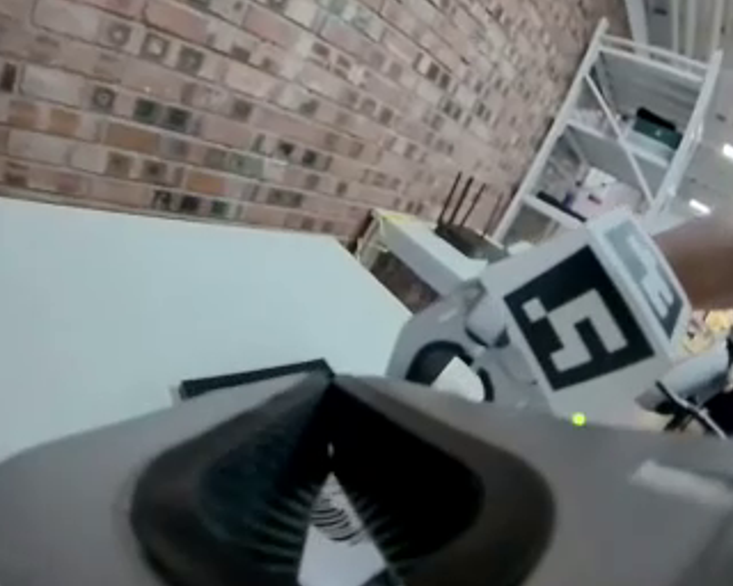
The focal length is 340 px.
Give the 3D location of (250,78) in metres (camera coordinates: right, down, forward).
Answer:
(-0.228, -0.429, 0.578)

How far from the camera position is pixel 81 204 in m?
0.51

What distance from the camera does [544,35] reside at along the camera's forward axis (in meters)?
1.24

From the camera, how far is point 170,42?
16.95 inches

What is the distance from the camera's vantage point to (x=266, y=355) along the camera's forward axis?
1.148 ft

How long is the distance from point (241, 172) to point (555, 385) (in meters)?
0.73

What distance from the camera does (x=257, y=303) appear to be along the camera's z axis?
1.355 ft

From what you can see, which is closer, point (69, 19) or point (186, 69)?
point (69, 19)

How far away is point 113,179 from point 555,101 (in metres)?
2.13

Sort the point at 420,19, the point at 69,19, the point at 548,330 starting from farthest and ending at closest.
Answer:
the point at 420,19
the point at 69,19
the point at 548,330

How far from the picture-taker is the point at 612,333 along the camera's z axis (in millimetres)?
133

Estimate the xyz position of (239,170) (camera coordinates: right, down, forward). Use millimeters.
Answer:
(-283, -269, 698)

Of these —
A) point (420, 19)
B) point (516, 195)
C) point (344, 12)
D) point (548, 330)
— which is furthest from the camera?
point (516, 195)

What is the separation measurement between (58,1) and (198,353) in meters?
0.58

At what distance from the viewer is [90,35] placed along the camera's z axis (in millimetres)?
338

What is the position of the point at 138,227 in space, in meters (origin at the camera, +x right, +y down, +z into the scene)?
(-0.300, -0.075, 0.389)

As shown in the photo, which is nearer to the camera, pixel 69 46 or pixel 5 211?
pixel 5 211

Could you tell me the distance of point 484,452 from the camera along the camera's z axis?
72 mm

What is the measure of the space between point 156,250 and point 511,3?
1.44 meters

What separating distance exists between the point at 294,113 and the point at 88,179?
1.541 ft

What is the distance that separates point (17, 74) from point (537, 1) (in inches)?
68.56

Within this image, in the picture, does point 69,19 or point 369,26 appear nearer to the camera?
point 69,19

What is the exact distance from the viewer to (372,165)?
99.9 centimetres
